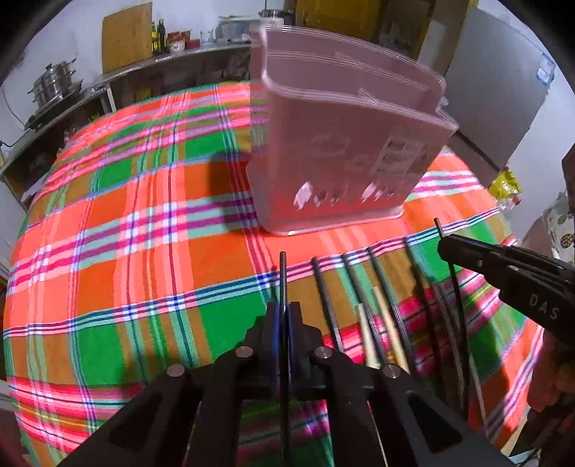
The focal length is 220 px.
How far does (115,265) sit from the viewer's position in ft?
0.441

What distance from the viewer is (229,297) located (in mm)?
140

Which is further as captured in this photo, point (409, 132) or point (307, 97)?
point (409, 132)

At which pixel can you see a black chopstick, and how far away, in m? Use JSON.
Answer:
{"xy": [283, 277], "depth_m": 0.137}

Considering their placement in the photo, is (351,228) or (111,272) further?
(351,228)

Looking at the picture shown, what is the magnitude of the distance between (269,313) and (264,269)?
0.050 m

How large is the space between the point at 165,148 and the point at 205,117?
0.074 meters

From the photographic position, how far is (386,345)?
0.135m

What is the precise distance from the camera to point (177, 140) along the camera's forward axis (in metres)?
0.211

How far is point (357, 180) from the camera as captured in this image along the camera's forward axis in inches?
5.66

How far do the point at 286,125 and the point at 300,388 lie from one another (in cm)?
11.3

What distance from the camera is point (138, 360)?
0.356 feet

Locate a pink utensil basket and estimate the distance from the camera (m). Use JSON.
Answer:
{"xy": [345, 155], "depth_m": 0.120}

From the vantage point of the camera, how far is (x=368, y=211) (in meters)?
0.182

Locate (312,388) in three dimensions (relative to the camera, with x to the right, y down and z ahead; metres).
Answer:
(0.009, 0.048, 0.066)

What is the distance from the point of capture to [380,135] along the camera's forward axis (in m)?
0.108

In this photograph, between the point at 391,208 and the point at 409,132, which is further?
the point at 391,208

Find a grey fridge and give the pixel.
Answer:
[503,90]

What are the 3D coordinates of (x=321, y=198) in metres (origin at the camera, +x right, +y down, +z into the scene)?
(0.026, -0.038, 0.153)

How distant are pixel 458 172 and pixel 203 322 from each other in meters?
0.410
